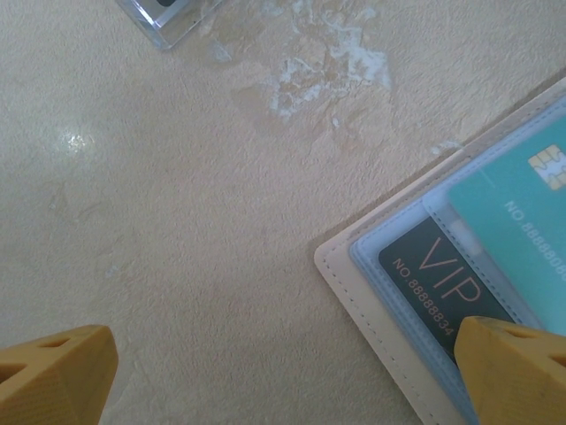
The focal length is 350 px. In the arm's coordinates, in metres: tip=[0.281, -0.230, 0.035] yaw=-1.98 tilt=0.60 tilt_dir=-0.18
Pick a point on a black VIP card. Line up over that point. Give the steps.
Black VIP card: at (433, 274)
Spot straight below the gripper: (291, 322)
Error right in the image ≈ 0.044 m
Error up in the image ≈ 0.016 m
Image right, in the arm's axes = (cos(yaw), sin(yaw)) = (cos(-1.98), sin(-1.98)) = (-0.398, -0.917)
Image up, in the arm's axes = (-sin(yaw), cos(yaw)) = (0.917, -0.398)
Move = error right × image right + error up × image up = 0.044 × (-0.398, -0.917) + 0.016 × (0.917, -0.398) = (-0.003, -0.047) m
Goal = tip + move = (0.281, -0.230) + (-0.003, -0.047) = (0.278, -0.277) m
Length of the move = √((-0.003)² + (-0.047)²) = 0.047 m
Lined up already (within 0.02 m)? 0.047 ≥ 0.02, so no
